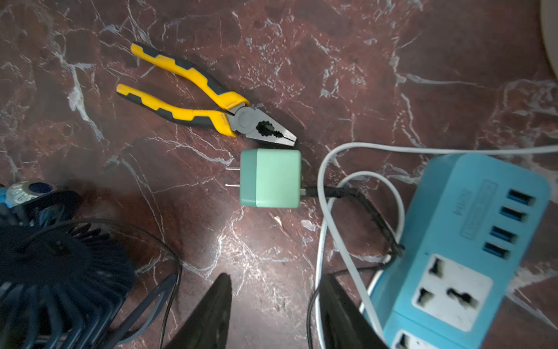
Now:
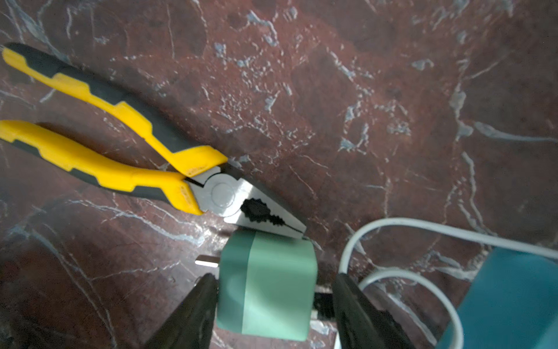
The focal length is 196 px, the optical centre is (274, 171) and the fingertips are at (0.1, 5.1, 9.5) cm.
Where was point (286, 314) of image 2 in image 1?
[283, 187]
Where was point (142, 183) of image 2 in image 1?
[198, 114]
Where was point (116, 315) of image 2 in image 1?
[167, 219]
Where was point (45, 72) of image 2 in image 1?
[152, 54]
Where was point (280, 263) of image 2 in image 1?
[278, 154]
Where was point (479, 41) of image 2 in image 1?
[403, 26]
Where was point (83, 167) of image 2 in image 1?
[165, 107]
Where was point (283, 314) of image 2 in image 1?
[281, 187]
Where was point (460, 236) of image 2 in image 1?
[405, 151]
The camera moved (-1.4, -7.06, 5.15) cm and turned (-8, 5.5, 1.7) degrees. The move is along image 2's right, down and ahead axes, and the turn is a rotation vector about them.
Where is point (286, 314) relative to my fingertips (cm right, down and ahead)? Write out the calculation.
Same point in image 1: (283, 187)
Lens distortion: small
Without the rotation = (283, 187) rotated by (8, -5.5, -1.7) degrees = (264, 160)
Parallax in y = 160 − 314 = -154 px
Pixels from centre = 160 − 171 = -11 px
Depth = (focal length × move down − pixels from centre × move ahead) / parallax = (196 × (-7.06) − (-11) × 5.15) / (-154) = (-1383.76 − (-56.65)) / (-154) = -1327.11 / (-154) = 8.6 cm
Right of the camera ≈ 0.5 cm
Down from the camera ≈ 5.8 cm
From the fingertips = (right, down, depth) − fingertips = (0.5, 5.8, 8.6) − (0.1, 5.1, 9.5) = (0.4, 0.7, -0.9) cm
Between the fingers? yes
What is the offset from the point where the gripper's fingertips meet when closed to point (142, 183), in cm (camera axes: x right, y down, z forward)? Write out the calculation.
Same point in image 1: (198, 114)
Lens distortion: small, but non-square pixels can throw off triangulation
Estimated depth ≈ 10.0 cm
Right of the camera = (x − centre x) × depth / focal length = (142 − 274) × 10.0 / 196 = -6.7 cm
Down from the camera = (y − centre y) × depth / focal length = (183 − 171) × 10.0 / 196 = 0.6 cm
From the fingertips = (right, down, depth) − fingertips = (-6.7, 0.6, 10.0) − (0.1, 5.1, 9.5) = (-6.8, -4.5, 0.5) cm
Between the fingers? no
